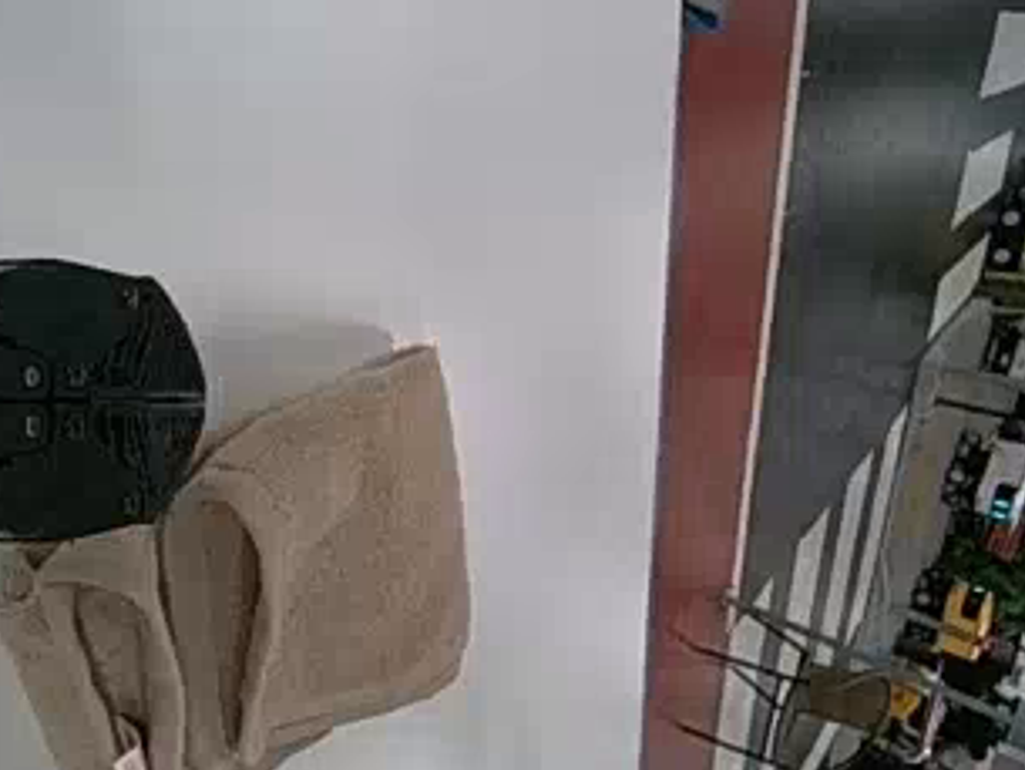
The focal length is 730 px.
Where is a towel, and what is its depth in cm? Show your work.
Location: (216, 630)
Edge pixels: (32, 704), (462, 513)
Apparent span = √((462 − 32)² + (704 − 513)²) = 471 px
True span ≈ 19.5 cm
Distance = focal length × true span / apparent span = 730 × 19.5 / 471 = 30.2 cm
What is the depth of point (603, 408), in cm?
54.3
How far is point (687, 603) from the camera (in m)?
3.219
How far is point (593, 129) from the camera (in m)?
0.450
